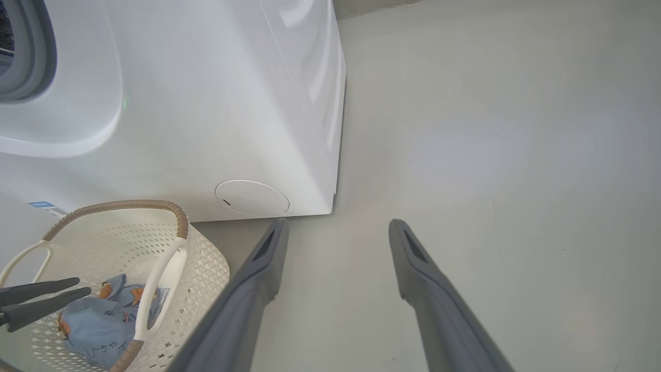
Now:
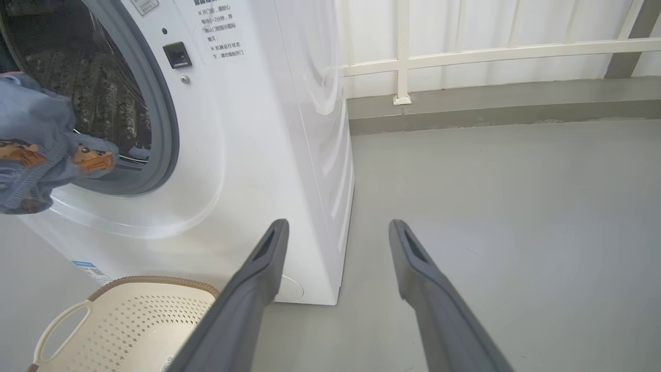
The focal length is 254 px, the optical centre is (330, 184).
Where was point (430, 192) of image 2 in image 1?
[442, 73]
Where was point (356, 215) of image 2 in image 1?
[350, 112]
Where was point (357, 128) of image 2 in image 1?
[345, 8]
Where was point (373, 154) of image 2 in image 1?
[367, 38]
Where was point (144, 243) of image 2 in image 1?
[78, 166]
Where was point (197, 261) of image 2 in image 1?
[150, 179]
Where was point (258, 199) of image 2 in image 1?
[174, 61]
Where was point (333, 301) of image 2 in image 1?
[328, 210]
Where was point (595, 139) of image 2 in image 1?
out of view
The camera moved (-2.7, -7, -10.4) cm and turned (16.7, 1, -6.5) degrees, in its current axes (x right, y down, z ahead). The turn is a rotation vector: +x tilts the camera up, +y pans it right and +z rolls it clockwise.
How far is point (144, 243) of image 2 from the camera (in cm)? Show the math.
Match in image 1: (78, 166)
Lens distortion: too large to triangulate
Depth ≈ 42.2 cm
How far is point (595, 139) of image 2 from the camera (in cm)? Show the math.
Match in image 1: out of view, so can't triangulate
Depth ≈ 75.3 cm
